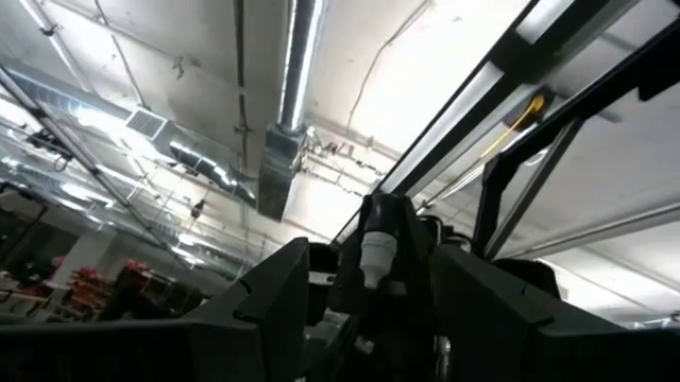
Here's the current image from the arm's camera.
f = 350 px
The forward distance from the fingertips along the gripper's pointing direction to the white-capped bottle located at 378,253 is 4.7 cm.
The off-center distance of the white-capped bottle located at 378,253 from the gripper centerline is 0.7 cm right.
